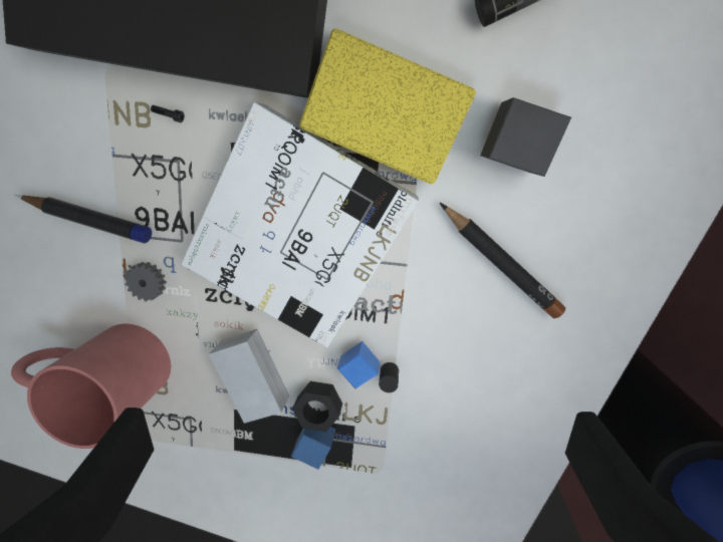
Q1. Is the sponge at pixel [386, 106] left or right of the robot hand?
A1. Right.

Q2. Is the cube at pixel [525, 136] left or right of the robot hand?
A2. Right.

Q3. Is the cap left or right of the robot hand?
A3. Right.

